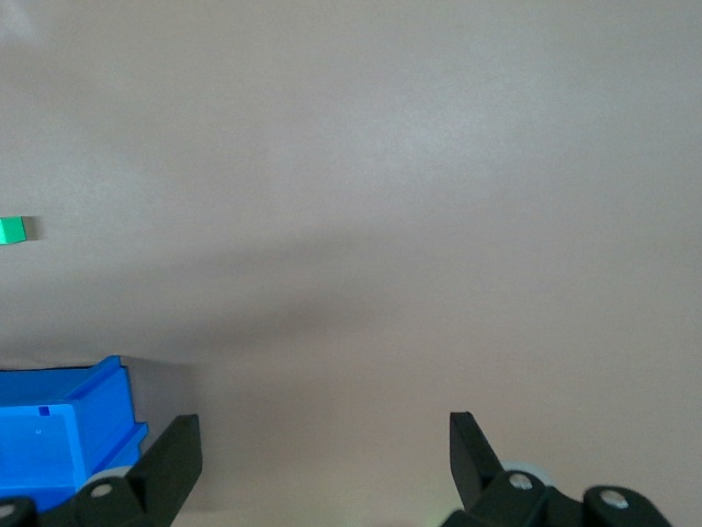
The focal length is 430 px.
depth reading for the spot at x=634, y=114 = 568mm.
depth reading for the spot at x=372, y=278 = 624mm.
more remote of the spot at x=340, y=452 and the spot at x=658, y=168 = The spot at x=340, y=452.
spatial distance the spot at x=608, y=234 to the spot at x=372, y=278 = 342mm.
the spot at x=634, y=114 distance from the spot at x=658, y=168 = 82mm.
